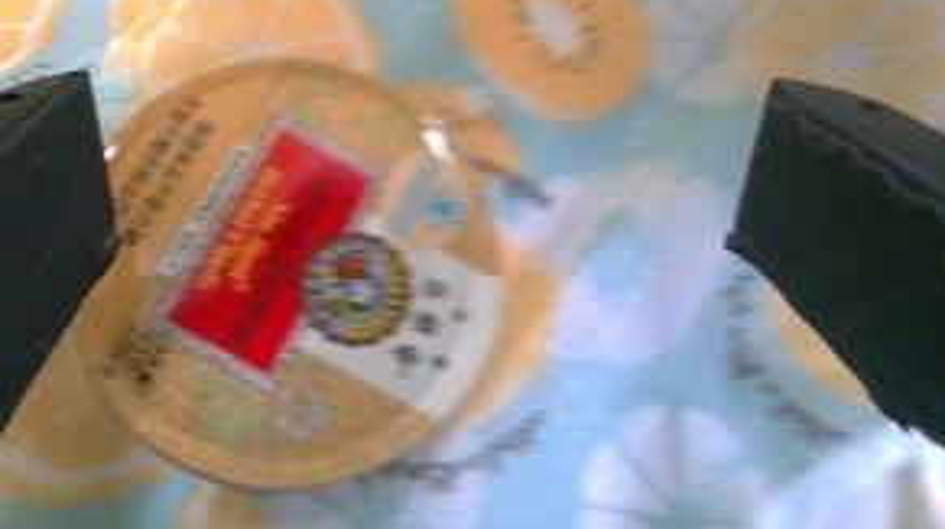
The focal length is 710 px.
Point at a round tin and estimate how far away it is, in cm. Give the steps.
Pixel: (297, 270)
Opposite edges: (255, 485), (336, 71)
Span in the image = √((336 - 255)² + (485 - 71)²) = 422 px
Real span ≈ 6.9 cm
Distance from the camera = focal length · real span / span in the image = 710 · 6.9 / 422 = 11.6 cm
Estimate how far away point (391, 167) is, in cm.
12.3
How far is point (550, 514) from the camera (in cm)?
12.8
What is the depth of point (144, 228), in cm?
11.0
